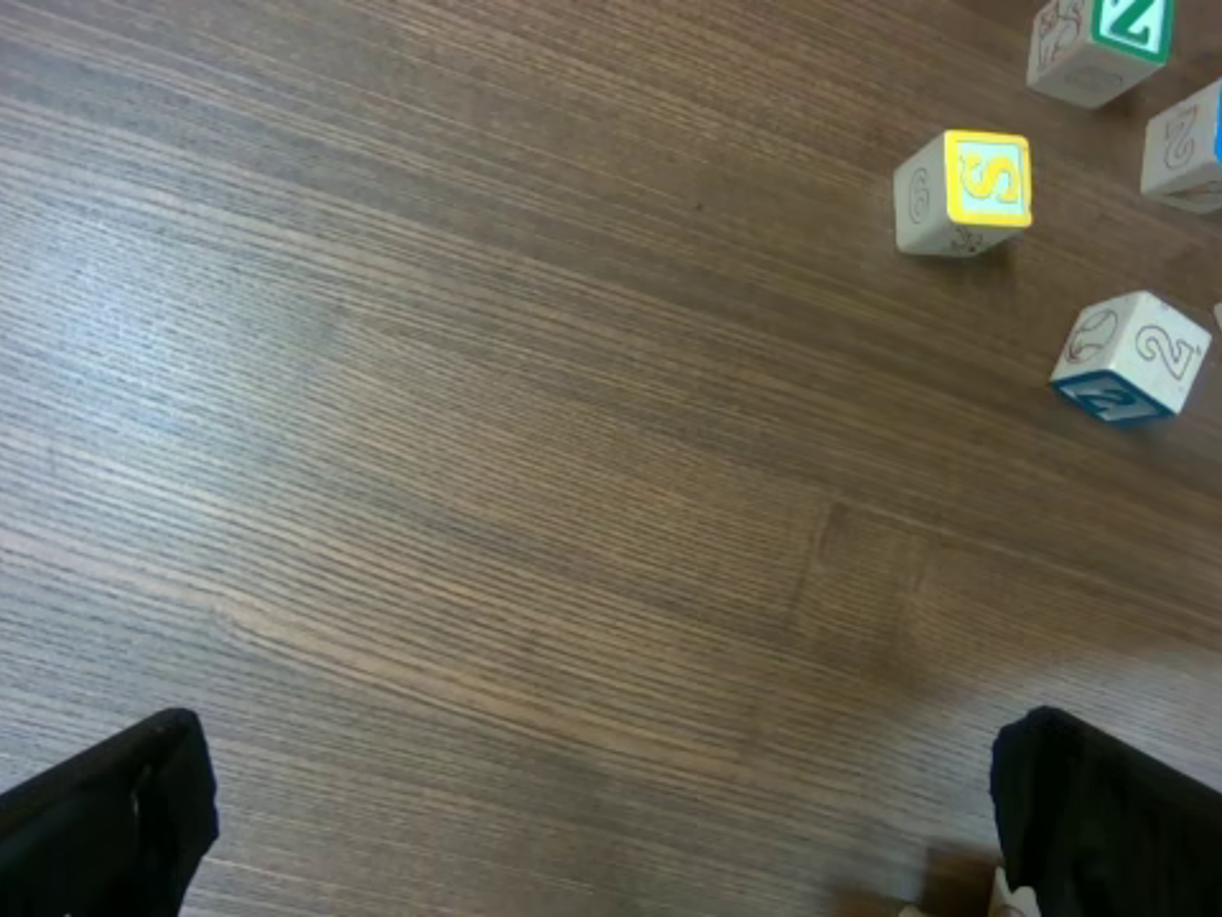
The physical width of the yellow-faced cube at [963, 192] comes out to 4 cm.
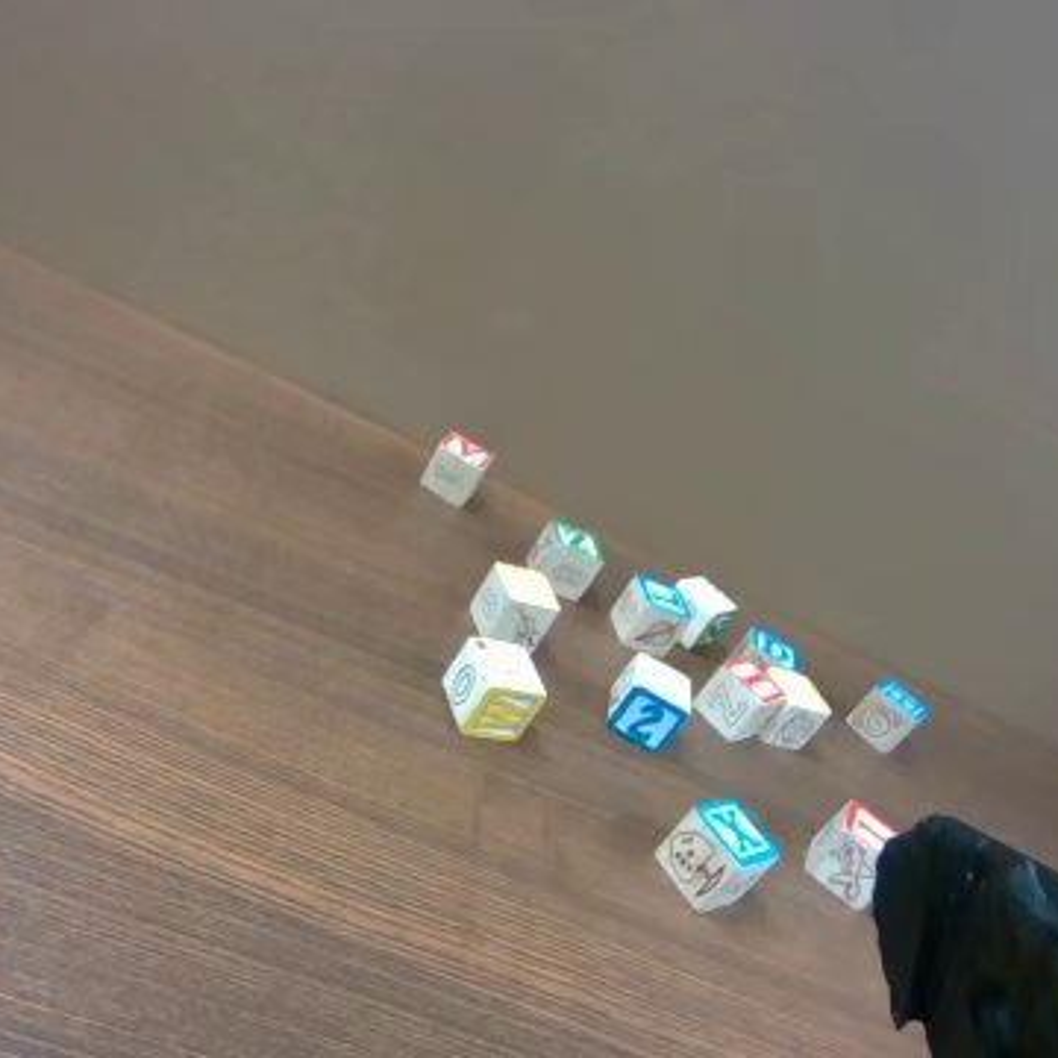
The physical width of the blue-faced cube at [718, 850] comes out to 4 cm.
